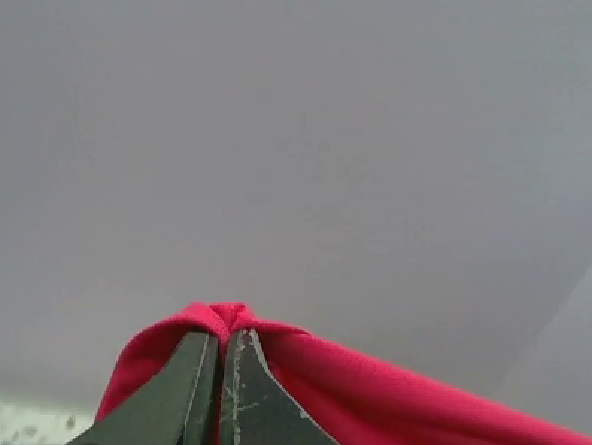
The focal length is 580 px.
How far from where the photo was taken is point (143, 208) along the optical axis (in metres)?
0.75

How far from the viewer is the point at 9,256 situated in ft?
2.39

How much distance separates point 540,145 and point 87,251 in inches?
26.33

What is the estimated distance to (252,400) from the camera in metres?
0.09

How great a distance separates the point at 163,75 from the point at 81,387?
19.26 inches

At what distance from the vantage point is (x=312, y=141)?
2.541ft

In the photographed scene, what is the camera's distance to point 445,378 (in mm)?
1082

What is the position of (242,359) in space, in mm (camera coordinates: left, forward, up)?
(11, 111, -26)

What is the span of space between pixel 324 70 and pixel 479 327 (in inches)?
22.14

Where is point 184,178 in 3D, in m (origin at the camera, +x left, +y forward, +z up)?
(0.146, 0.748, 0.057)

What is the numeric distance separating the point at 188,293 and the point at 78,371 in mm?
206

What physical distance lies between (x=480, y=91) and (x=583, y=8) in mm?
166

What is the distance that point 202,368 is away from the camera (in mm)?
106

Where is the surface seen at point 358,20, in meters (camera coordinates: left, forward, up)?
(-0.074, 0.713, 0.244)

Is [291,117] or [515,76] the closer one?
[291,117]

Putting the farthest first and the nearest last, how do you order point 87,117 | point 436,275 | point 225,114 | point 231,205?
point 436,275, point 231,205, point 225,114, point 87,117

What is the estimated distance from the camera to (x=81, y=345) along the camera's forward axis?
0.82 metres

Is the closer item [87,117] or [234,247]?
[87,117]

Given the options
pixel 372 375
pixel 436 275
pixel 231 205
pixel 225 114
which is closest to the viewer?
pixel 372 375

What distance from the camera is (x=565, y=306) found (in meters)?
1.07

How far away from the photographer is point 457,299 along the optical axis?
991 mm

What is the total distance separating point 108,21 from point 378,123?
36.4 cm

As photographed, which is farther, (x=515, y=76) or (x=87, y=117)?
(x=515, y=76)
